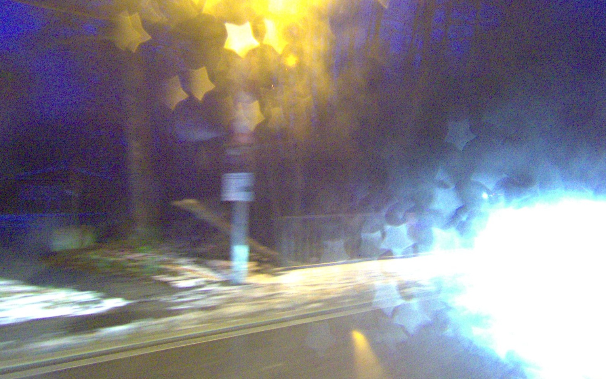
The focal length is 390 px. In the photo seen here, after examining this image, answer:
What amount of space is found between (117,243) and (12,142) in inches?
1796

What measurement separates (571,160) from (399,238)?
12313 mm

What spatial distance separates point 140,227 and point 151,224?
0.26 metres

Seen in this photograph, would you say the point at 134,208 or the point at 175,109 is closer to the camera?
the point at 134,208

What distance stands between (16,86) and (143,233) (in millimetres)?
4982

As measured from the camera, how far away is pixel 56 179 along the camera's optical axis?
3227 centimetres

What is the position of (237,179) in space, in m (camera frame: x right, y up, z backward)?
(-1.01, 0.15, -6.13)

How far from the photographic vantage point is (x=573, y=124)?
14662 millimetres

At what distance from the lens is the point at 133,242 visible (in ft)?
29.8

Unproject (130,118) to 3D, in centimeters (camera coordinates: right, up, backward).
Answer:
(-388, 154, -909)

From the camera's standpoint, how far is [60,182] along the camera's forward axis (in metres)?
32.5

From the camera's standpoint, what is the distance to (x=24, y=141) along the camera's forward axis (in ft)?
144

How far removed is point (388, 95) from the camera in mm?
12288

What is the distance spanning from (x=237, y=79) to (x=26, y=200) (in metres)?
33.0

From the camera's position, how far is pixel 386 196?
2067cm

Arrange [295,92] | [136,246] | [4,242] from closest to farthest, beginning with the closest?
1. [136,246]
2. [4,242]
3. [295,92]

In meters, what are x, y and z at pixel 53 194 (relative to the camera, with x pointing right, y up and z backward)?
(-19.68, -0.35, -32.29)

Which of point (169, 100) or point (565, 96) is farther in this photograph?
point (565, 96)

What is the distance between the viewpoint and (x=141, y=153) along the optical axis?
30.5ft

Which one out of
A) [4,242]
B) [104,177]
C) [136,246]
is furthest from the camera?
[104,177]

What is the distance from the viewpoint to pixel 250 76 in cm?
590

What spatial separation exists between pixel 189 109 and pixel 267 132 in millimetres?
10702

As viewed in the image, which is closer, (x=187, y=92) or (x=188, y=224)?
(x=188, y=224)
